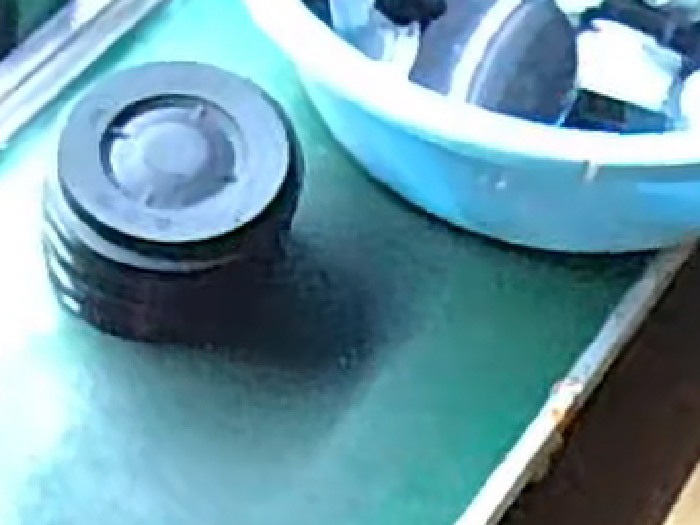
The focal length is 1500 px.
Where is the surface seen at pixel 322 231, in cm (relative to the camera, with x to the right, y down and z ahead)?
(-1.5, -1.6, 78.7)

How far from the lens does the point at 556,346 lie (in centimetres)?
76.4

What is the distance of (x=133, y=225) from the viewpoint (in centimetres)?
68.9

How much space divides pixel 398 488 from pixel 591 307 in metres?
0.147

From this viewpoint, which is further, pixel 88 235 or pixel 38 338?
pixel 38 338

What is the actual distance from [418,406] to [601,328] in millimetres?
103

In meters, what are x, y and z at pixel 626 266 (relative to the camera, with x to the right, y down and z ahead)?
(0.140, 0.001, 0.788)

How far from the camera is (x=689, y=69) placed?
80.2 centimetres

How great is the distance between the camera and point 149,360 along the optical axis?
760mm

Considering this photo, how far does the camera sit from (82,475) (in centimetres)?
70.4

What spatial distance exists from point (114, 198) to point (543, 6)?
0.758ft

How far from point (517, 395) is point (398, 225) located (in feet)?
0.369

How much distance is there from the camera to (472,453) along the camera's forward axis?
720 millimetres

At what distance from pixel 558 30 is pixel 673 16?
0.097 meters

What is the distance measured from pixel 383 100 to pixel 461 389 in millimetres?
148

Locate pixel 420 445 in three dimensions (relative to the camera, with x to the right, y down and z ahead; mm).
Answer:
(32, 86, 723)

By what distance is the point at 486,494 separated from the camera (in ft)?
2.327

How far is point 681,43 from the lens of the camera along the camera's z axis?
80.5cm

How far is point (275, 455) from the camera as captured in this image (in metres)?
0.721

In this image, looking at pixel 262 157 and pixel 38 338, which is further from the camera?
pixel 38 338
